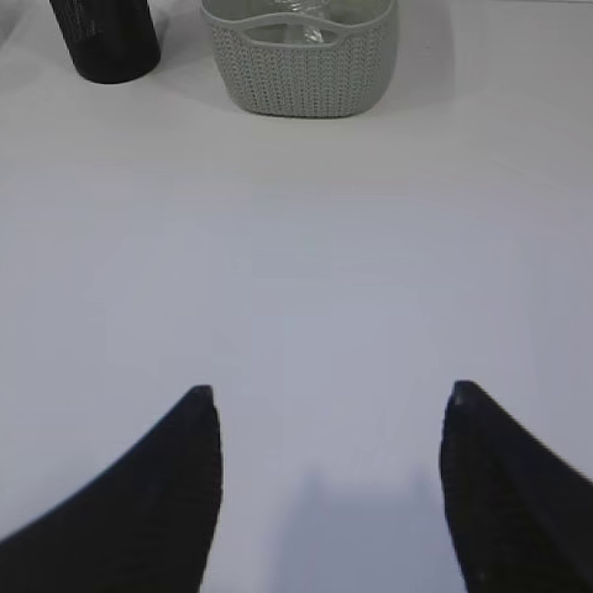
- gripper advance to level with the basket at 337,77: 40 centimetres
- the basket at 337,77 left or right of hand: right
